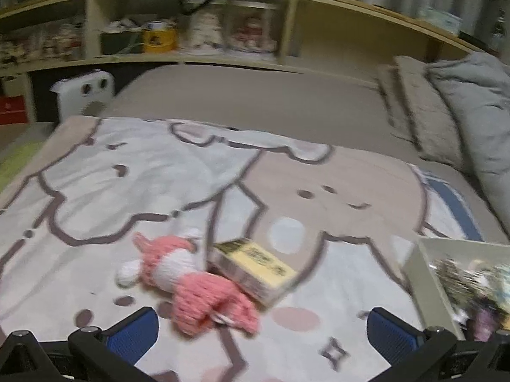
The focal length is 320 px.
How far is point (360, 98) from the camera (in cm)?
87.8
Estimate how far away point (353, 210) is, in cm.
44.5
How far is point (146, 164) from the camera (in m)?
0.448
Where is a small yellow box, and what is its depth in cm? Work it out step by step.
Location: (253, 270)
Opposite edges: (218, 242), (283, 291)
Apparent span = sqrt((283 - 218)^2 + (291 - 242)^2) = 81 px
Physical span: about 7.8 cm
Distance from the camera = focal length * physical span / apparent span = 320 * 7.8 / 81 = 30.8 cm
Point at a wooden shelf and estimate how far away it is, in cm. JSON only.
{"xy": [199, 58], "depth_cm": 92.8}
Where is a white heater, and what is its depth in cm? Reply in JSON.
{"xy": [83, 95], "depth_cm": 82.1}
